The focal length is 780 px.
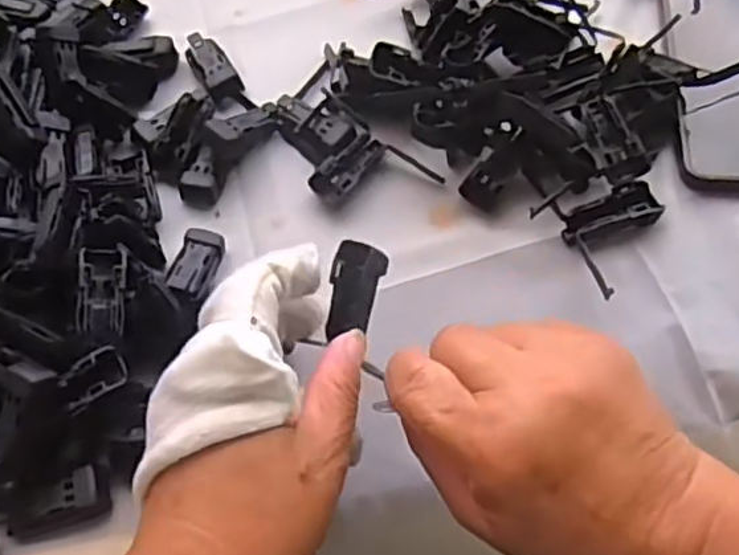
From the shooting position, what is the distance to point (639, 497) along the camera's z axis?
0.27 metres

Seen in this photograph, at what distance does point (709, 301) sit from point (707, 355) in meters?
0.03

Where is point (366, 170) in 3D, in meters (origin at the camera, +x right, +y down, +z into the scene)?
(-0.002, -0.058, 0.416)

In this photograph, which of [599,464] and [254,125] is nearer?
[599,464]

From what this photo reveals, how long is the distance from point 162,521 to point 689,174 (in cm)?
30.3

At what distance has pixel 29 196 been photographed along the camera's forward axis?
38.3 centimetres

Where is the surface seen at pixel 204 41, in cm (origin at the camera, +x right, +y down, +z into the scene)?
(-9.9, -14.1, 45.5)

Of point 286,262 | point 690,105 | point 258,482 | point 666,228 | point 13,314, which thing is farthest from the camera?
point 690,105

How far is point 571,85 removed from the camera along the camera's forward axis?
0.42 meters

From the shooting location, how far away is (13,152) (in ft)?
1.27

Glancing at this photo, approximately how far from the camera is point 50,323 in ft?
1.16

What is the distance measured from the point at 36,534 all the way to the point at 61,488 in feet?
0.09

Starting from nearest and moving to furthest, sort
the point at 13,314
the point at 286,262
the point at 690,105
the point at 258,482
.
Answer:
1. the point at 258,482
2. the point at 286,262
3. the point at 13,314
4. the point at 690,105

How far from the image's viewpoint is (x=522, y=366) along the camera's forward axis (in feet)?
0.88

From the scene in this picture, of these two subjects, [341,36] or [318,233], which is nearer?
[318,233]

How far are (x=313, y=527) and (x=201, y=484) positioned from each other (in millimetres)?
42

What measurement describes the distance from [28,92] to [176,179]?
0.10 m

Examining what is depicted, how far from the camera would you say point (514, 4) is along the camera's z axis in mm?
424

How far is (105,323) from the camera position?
353 mm

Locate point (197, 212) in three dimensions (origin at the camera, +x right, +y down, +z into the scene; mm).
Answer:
(-93, -35, 418)

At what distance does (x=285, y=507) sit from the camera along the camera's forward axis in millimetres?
261

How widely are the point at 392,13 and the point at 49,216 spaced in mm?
239

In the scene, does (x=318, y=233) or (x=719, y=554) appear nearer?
(x=719, y=554)
